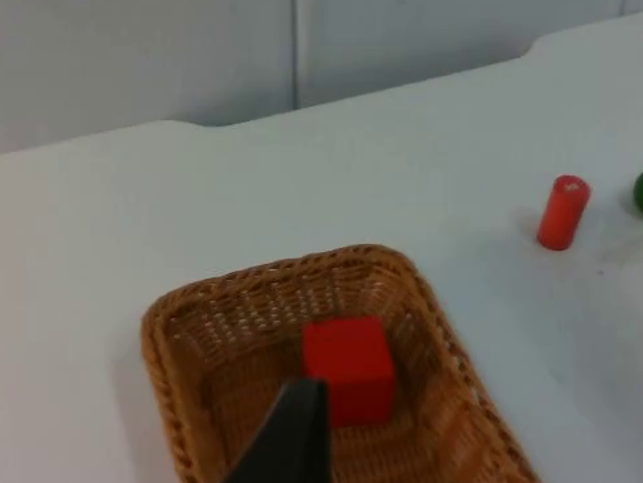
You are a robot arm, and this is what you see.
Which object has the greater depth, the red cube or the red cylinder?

It's the red cylinder.

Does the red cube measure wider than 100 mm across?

nope

